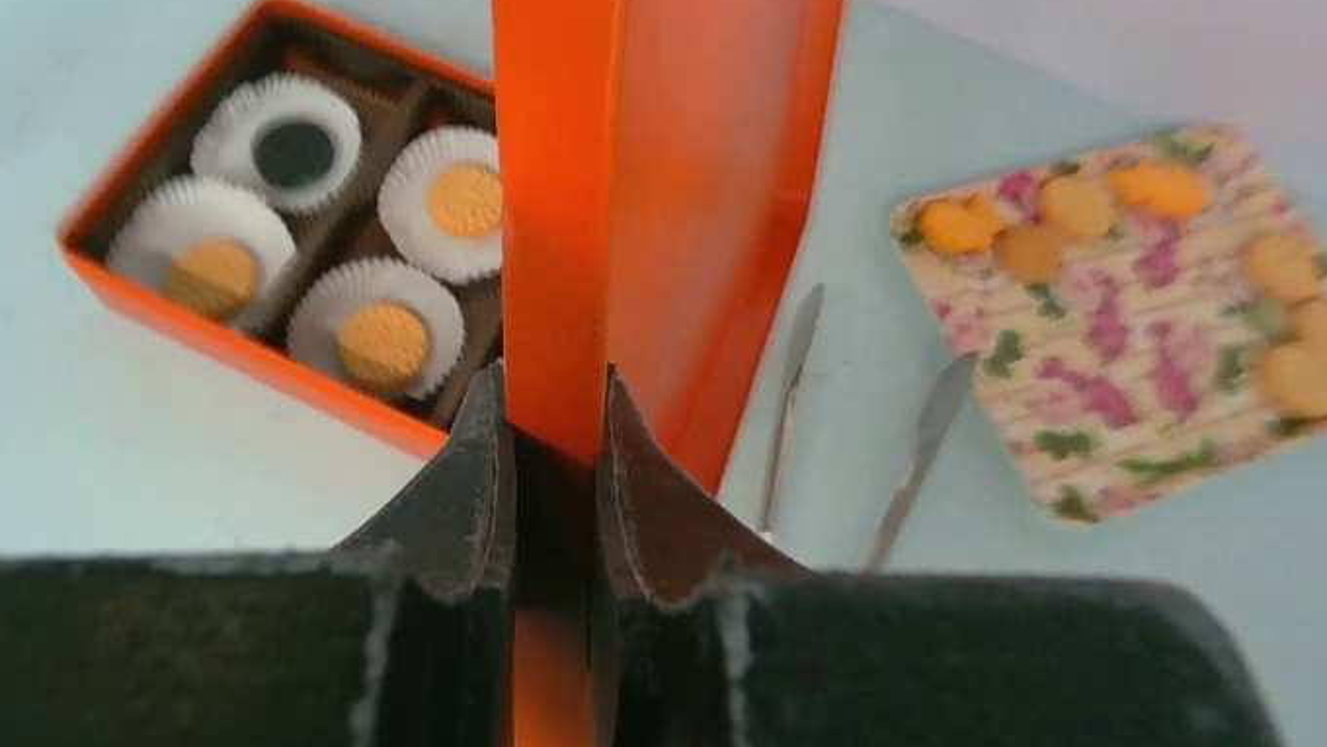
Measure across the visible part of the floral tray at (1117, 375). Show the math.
True size ≈ 22.0 cm
Edges: (1088, 154), (1216, 475)
Size in the image = √((1216 - 1088)² + (475 - 154)²) = 346 px
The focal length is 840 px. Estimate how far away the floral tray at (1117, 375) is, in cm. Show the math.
Depth = focal length · true size / size in the image = 840 · 22.0 / 346 = 53.4 cm
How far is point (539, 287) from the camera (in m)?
0.102
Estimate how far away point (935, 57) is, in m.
0.609
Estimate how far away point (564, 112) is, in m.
0.092
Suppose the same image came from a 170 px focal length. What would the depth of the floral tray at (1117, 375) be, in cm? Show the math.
Depth = focal length · true size / size in the image = 170 · 22.0 / 346 = 10.8 cm
